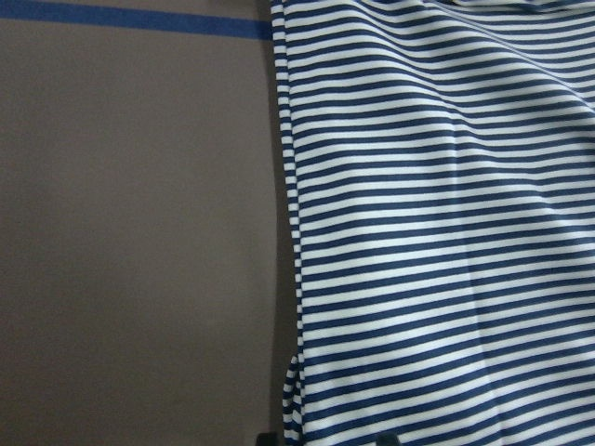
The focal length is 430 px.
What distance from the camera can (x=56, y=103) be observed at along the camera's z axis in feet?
0.616

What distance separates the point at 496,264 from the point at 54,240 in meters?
0.196

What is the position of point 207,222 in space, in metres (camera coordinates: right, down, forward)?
(-0.039, -0.001, 0.187)

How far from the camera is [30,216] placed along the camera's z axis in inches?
6.98

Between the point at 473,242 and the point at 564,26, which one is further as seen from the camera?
the point at 564,26

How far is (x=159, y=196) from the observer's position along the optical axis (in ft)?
0.612

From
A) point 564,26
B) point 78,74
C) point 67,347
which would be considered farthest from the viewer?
point 564,26

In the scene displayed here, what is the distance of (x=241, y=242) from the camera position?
0.187 meters

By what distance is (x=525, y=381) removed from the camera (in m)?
0.194

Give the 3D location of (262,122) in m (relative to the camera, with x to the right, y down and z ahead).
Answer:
(-0.016, -0.048, 0.200)

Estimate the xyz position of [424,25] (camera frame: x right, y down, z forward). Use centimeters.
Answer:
(6.5, -10.2, 22.1)

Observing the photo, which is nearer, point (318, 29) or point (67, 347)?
point (67, 347)

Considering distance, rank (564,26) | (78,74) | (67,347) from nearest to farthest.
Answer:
1. (67,347)
2. (78,74)
3. (564,26)

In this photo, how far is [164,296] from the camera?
178mm

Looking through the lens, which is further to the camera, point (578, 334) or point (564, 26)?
point (564, 26)

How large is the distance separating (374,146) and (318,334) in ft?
0.291

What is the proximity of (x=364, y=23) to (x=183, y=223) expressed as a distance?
0.129 meters

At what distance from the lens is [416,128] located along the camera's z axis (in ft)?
0.674

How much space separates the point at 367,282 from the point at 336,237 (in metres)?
0.023

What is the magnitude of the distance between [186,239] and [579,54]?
0.230 metres

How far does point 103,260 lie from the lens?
0.178 m

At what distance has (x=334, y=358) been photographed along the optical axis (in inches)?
6.98

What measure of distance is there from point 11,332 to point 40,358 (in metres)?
0.015
